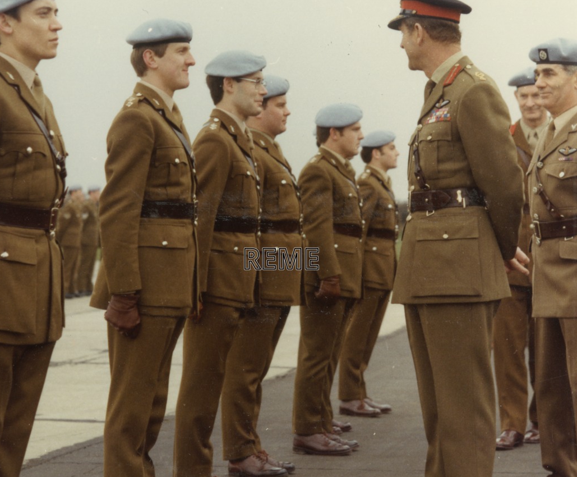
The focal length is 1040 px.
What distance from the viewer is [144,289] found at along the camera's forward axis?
14.4ft

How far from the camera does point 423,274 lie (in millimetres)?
4365

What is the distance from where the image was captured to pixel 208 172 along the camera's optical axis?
525 centimetres

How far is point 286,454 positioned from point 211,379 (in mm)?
1516

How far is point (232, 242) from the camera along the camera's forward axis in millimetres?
5331

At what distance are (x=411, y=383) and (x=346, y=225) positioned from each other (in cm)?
290

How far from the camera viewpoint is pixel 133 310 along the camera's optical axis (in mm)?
4318

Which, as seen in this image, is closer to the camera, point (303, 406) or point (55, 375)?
point (303, 406)

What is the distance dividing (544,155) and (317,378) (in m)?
2.38

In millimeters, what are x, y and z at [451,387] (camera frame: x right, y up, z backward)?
(673, -616, -4283)

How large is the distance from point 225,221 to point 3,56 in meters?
1.79

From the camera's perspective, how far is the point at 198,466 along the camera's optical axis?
5.11 metres

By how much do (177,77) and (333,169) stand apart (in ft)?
8.57

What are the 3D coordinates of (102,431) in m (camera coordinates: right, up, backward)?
(-1.26, -1.30, -6.96)

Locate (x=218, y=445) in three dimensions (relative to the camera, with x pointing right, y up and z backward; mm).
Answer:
(-453, -1350, -6725)

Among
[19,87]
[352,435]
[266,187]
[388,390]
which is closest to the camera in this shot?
[19,87]

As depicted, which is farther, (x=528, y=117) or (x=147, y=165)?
(x=528, y=117)

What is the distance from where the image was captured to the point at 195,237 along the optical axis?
462 centimetres

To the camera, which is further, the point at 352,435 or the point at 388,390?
the point at 388,390

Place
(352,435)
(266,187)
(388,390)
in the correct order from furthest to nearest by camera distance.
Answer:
1. (388,390)
2. (352,435)
3. (266,187)

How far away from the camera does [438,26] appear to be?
4.41 metres

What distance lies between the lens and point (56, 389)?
883 cm

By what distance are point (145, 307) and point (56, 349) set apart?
7714 mm
